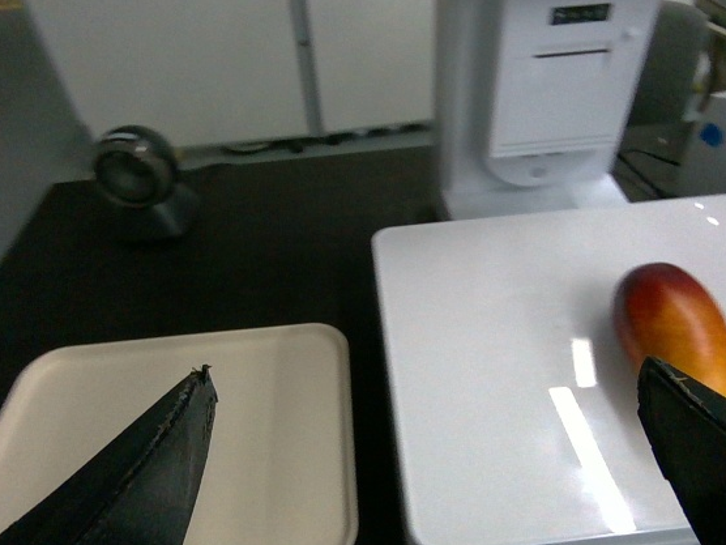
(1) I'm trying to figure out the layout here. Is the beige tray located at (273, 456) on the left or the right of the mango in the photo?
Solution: left
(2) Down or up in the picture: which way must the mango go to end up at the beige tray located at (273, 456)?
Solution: down
